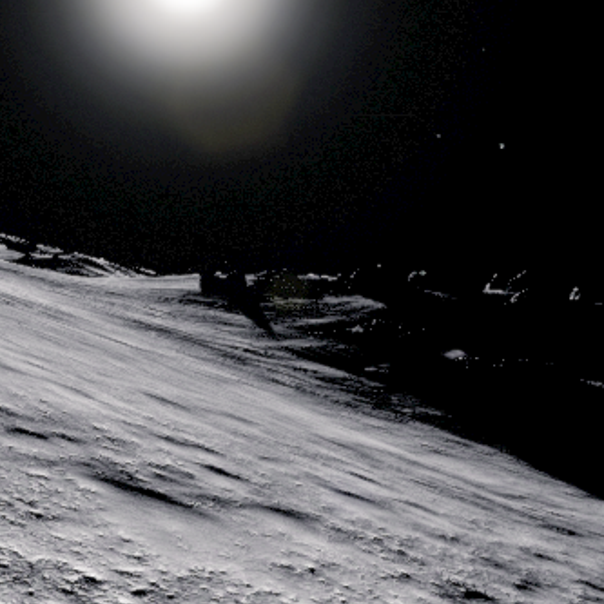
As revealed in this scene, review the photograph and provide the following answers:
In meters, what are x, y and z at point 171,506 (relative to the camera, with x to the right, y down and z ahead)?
(-1.17, 1.88, 5.05)

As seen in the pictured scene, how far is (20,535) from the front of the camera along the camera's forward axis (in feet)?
11.3

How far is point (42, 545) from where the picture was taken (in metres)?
3.43

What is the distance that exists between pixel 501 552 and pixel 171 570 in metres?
6.23

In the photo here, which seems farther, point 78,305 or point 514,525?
point 78,305

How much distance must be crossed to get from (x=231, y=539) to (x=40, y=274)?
46394 millimetres

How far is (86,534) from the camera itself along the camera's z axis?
3.83 m

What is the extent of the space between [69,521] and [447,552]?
500 centimetres

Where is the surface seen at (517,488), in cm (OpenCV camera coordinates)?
(630, 554, 1617)

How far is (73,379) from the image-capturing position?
374 inches

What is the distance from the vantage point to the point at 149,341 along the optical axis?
22421 millimetres

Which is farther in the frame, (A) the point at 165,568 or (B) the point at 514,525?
(B) the point at 514,525

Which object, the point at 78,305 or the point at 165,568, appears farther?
the point at 78,305

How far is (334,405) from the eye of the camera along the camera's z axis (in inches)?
823

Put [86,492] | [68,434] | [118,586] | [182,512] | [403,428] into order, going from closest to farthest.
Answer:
[118,586]
[86,492]
[182,512]
[68,434]
[403,428]

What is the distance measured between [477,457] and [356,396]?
22.7 ft

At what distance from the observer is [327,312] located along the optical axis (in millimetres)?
44362

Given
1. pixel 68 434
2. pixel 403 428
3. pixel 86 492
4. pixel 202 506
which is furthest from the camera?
pixel 403 428

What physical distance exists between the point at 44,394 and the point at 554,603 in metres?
6.80

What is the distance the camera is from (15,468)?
4.60 meters

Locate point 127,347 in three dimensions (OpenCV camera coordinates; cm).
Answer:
(-523, 152, 1758)

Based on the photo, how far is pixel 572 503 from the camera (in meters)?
16.2

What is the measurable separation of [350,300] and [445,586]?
43947mm
